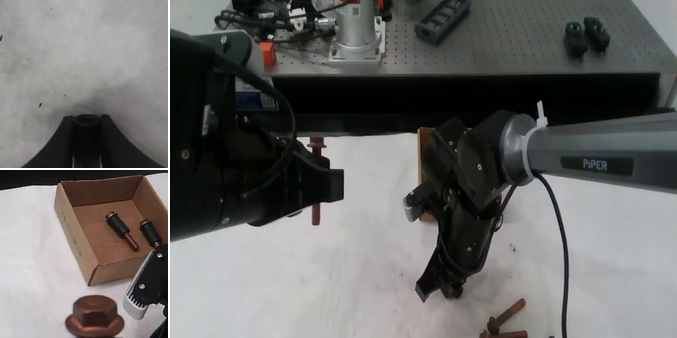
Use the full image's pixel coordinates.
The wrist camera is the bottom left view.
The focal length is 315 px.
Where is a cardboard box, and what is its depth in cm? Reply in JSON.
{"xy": [78, 230], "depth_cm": 42.0}
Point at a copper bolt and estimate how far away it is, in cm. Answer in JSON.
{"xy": [94, 326], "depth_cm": 10.6}
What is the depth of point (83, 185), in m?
0.48
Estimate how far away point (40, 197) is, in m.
0.50
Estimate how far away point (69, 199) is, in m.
0.49
